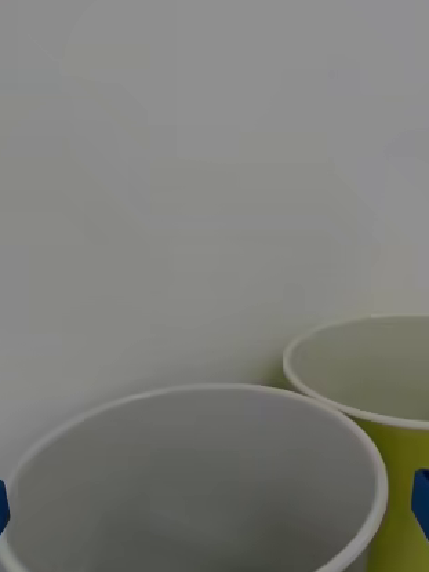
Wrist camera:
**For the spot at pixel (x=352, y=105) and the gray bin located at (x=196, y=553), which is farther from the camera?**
spot at pixel (x=352, y=105)

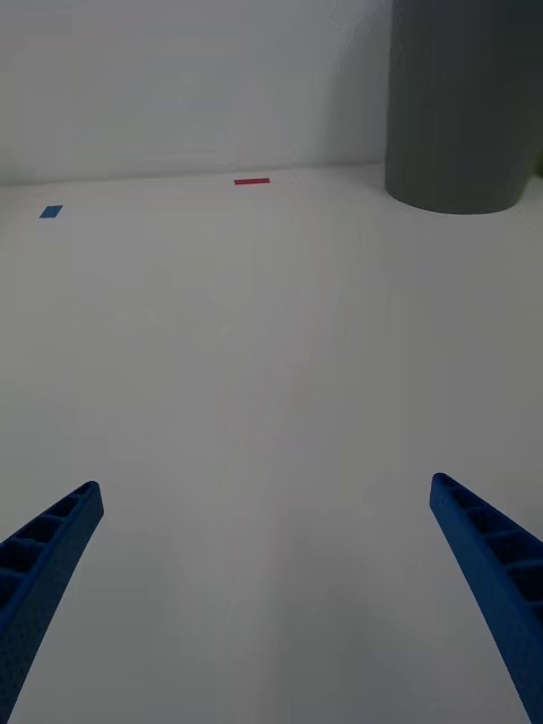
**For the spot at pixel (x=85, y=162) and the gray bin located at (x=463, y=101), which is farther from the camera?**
spot at pixel (x=85, y=162)

